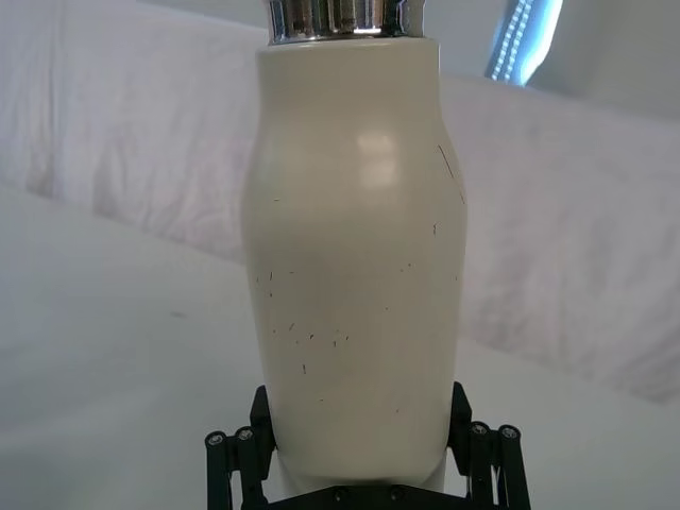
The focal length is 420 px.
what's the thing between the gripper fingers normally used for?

Holding drinks

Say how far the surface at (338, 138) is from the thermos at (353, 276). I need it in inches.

1.3

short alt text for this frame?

Scuffed cream bottle at a black gripper

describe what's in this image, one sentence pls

A cream bottle with a shiny metal top and small dark marks on its surface sits between black gripper fingers, with pale fabric and a bright light strip behind it.

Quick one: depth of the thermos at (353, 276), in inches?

4.1

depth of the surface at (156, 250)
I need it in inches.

23.4

